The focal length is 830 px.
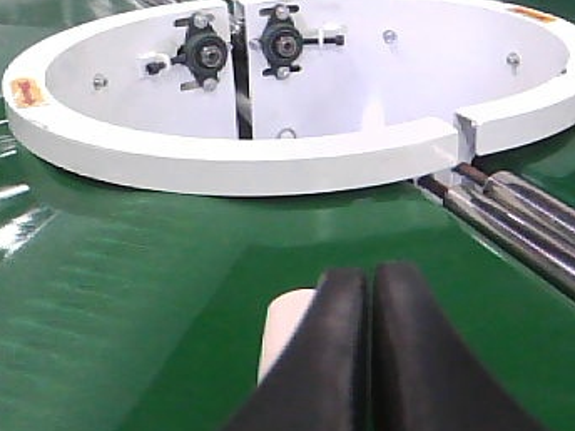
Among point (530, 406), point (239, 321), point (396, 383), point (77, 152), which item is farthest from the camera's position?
point (77, 152)

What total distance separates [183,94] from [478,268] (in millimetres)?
649

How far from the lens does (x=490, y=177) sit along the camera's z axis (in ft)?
2.241

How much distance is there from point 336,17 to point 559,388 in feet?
2.650

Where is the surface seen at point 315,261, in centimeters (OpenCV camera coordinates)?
(1.9, 3.2, 58.1)

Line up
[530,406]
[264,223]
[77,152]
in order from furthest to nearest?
[77,152] → [264,223] → [530,406]

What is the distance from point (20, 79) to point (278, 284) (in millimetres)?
421

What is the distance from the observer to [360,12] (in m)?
1.158

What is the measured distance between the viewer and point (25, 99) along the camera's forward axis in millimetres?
787

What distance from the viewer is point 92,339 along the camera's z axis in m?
0.517

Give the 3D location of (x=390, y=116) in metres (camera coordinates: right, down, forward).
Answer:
(0.149, -0.144, 1.186)

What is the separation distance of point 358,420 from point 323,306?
0.015 meters

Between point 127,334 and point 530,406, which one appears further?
point 127,334

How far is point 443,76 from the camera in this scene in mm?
1127

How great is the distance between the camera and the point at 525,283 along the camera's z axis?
543mm

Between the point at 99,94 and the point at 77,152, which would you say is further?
the point at 99,94

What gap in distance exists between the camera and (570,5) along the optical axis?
4.028 feet

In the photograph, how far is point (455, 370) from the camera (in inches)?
3.63

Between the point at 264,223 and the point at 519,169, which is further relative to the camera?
the point at 519,169

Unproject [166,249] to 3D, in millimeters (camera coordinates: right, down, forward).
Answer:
(-85, 23, 604)

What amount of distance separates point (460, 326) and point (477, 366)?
1.367 ft

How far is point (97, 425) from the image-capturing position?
1.482 ft

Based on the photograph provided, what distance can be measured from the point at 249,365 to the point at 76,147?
29.8 cm
